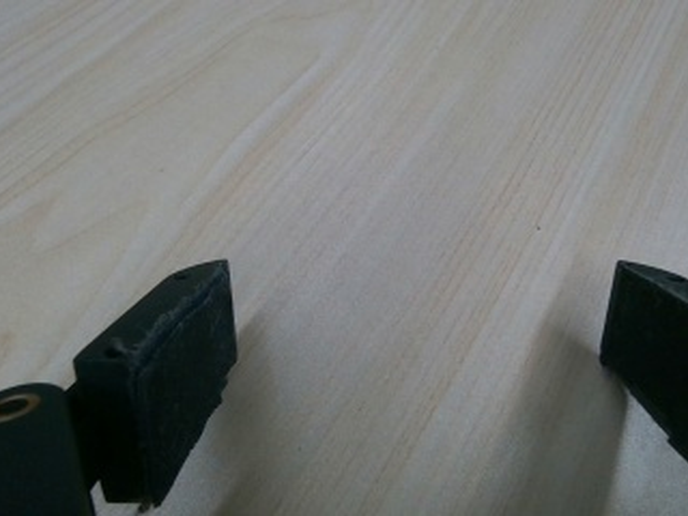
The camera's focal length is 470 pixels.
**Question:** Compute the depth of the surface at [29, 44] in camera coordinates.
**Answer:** 15.9 cm

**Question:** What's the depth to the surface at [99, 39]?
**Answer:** 15.8 cm

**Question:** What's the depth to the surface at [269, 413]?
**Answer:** 9.9 cm

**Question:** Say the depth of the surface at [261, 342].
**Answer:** 10.6 cm

